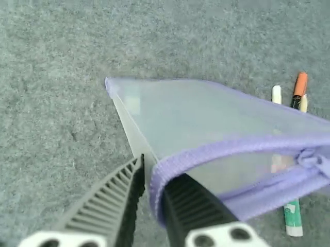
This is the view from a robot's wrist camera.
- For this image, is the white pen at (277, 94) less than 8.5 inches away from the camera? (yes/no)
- No.
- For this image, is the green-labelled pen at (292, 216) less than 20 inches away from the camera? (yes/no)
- Yes.
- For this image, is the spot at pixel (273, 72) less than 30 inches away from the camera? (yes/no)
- Yes.
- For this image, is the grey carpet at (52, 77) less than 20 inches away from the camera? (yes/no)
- Yes.
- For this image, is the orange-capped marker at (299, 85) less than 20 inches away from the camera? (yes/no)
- Yes.
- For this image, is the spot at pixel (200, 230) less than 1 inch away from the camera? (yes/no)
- No.
